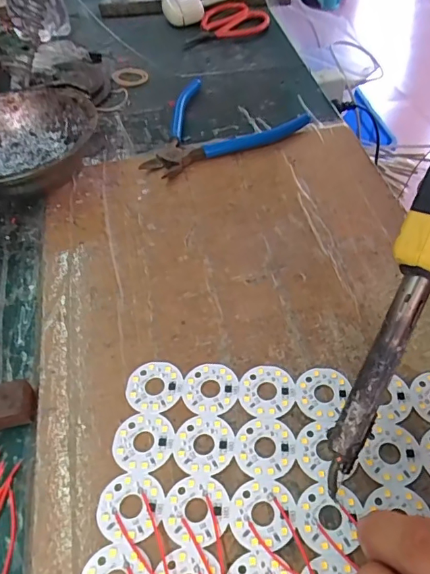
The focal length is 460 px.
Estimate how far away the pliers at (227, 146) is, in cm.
41.7
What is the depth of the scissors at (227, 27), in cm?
53.8
